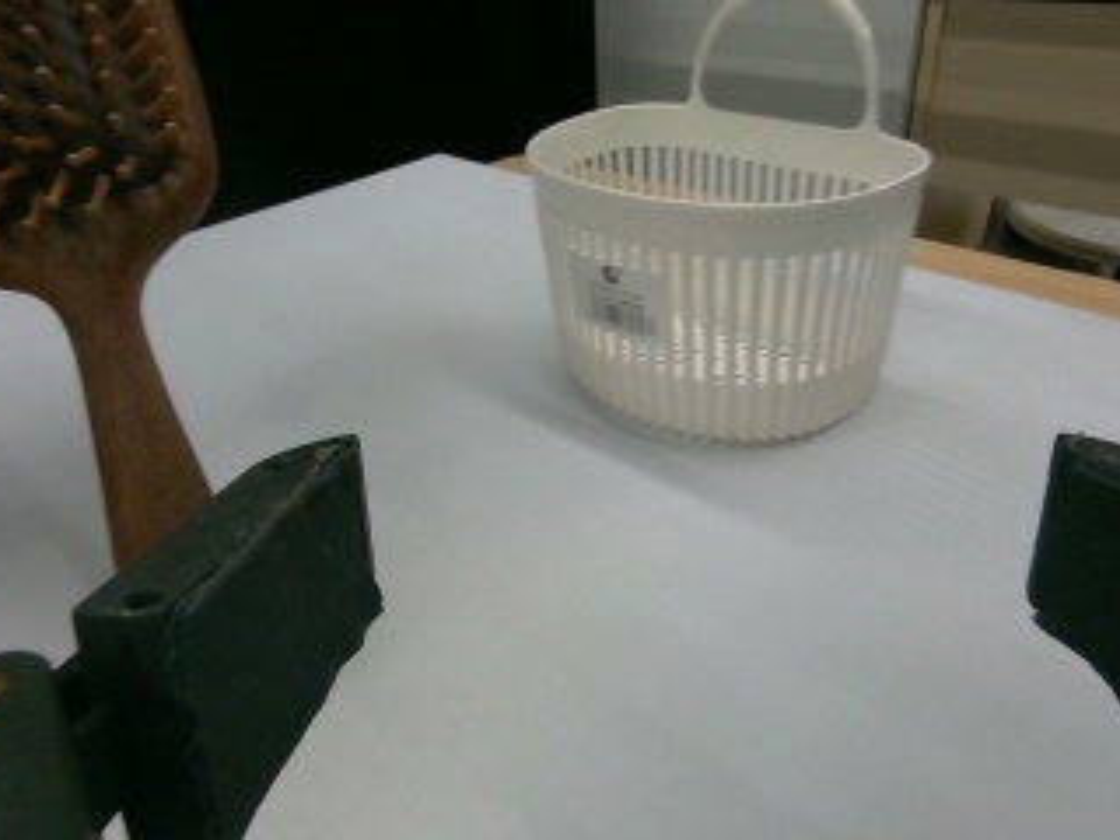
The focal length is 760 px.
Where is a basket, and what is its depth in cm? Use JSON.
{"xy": [726, 218], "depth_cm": 24.5}
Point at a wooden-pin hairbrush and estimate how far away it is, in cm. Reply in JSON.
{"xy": [57, 169], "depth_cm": 18.4}
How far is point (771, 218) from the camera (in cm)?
24.4
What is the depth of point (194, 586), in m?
0.061
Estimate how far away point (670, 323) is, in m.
0.274
